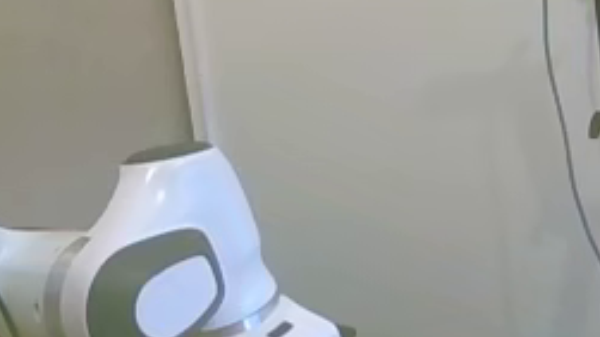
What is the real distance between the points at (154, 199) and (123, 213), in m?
0.023
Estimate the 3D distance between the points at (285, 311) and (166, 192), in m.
0.136
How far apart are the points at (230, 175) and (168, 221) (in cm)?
6.5
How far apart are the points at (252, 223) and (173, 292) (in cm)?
10.0
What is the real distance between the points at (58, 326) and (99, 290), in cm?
4.6
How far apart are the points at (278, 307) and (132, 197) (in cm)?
14.4
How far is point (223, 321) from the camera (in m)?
0.677
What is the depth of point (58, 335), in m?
0.621
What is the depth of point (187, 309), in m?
0.622
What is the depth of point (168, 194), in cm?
64.3
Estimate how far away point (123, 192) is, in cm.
65.0
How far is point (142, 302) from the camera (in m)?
0.598
